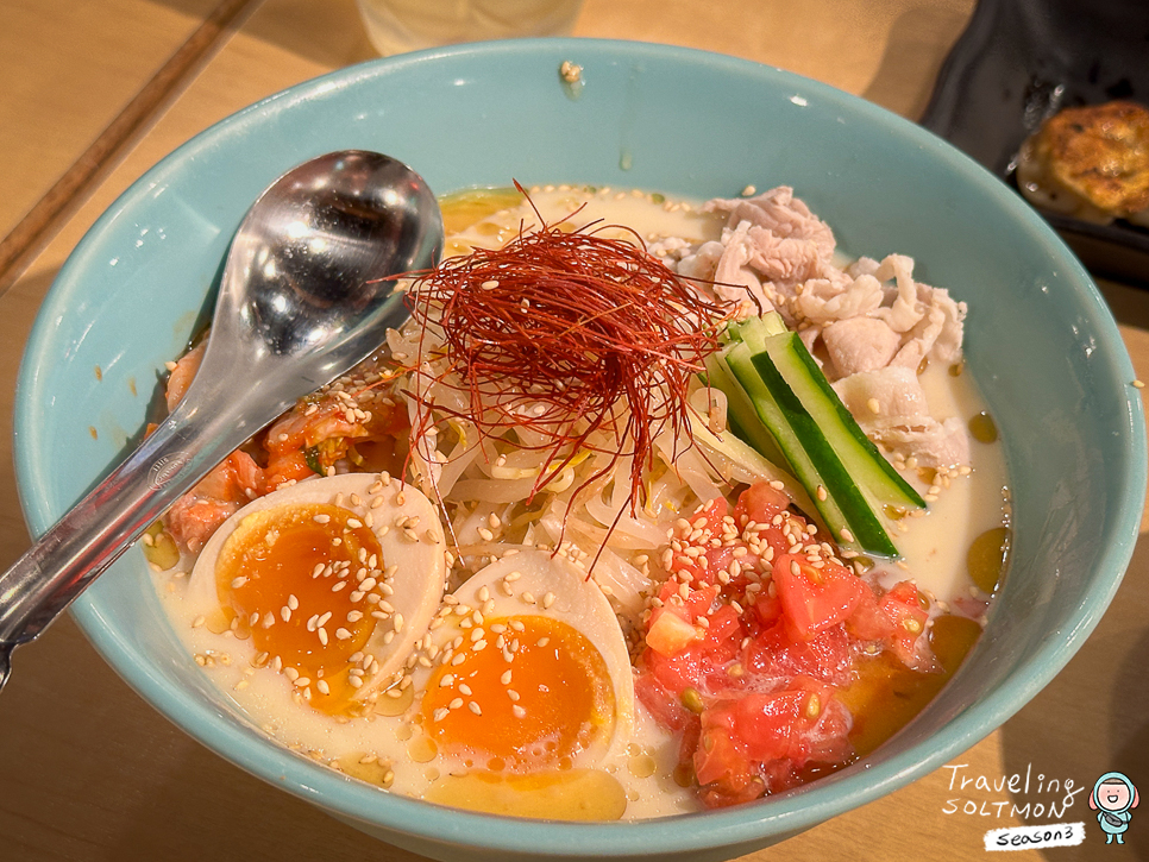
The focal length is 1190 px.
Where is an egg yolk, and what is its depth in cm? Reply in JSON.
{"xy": [303, 593], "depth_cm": 21.5}
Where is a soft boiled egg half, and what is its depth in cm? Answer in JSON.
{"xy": [527, 692], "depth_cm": 20.5}
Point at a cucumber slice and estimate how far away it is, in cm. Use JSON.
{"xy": [810, 455], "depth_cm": 23.1}
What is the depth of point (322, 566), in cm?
21.7
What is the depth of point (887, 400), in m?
0.243
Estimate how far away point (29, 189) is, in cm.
30.8
